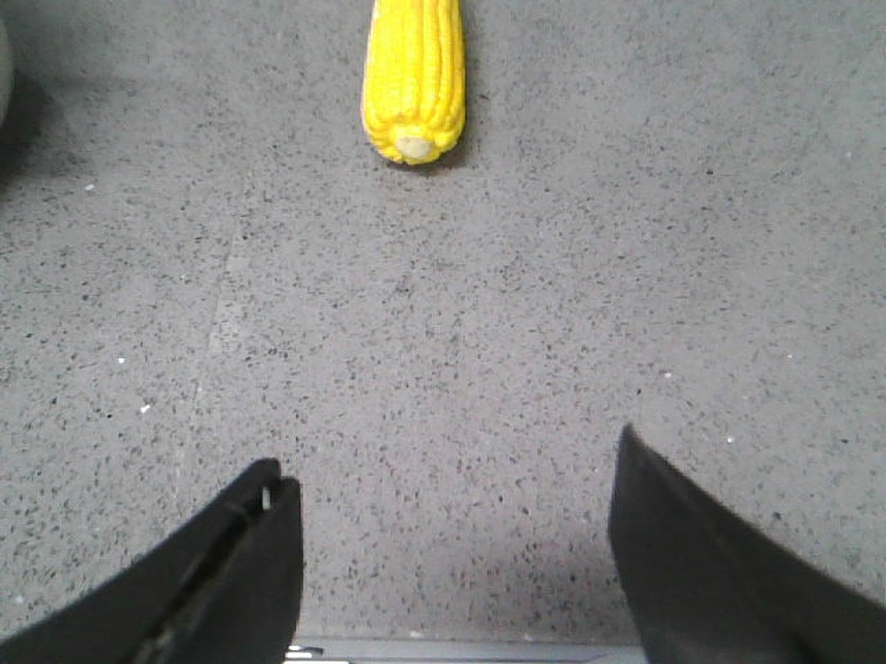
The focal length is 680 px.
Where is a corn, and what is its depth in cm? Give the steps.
Location: (413, 76)
Endpoints: (364, 82), (464, 82)
Size in the image = 464 - 364 = 100 px
Actual size ≈ 4.9 cm
Depth = focal length * actual size / size in the image = 680 * 4.9 / 100 = 33.3 cm
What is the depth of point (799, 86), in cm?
37.9
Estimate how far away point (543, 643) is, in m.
0.24
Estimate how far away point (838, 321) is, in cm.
30.3
